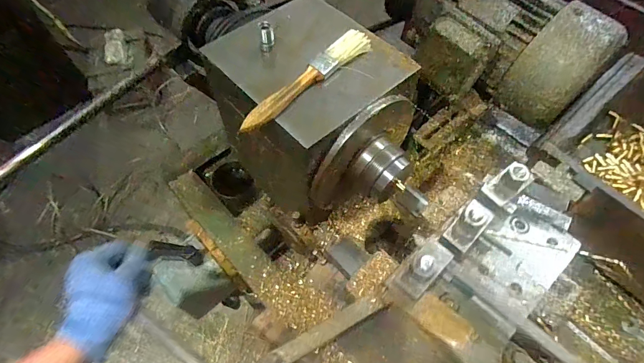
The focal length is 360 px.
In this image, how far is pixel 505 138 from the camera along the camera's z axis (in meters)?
0.713

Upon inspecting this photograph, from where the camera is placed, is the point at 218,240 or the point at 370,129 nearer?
the point at 370,129

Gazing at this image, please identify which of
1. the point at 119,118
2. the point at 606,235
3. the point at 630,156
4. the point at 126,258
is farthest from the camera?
the point at 119,118

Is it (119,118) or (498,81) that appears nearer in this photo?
(498,81)

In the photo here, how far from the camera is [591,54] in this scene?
1.551ft

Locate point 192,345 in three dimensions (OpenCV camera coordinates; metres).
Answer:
(-0.423, 0.535, 1.186)

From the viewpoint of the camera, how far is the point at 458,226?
1.121ft

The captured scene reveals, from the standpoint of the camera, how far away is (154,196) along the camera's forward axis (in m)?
1.444

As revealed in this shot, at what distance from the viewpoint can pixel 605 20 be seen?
0.479 m

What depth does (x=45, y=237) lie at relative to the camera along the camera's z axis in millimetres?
1465

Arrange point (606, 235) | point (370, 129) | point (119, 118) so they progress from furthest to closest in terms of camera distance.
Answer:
point (119, 118), point (606, 235), point (370, 129)

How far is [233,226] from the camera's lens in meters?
0.611

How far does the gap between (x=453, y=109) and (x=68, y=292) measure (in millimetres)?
603

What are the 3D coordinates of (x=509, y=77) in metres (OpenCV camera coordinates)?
(0.273, -0.151, 0.529)

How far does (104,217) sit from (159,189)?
0.260 metres

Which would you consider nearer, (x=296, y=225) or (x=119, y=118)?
(x=296, y=225)

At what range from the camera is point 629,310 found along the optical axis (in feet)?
1.769

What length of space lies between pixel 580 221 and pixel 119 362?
1318mm

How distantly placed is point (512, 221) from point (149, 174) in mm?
1374

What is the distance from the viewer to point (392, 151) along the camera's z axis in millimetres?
380

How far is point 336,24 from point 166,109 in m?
1.531

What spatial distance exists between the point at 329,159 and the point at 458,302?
18.1 cm

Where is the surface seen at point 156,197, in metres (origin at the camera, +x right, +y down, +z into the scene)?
(-0.657, 0.063, 1.446)
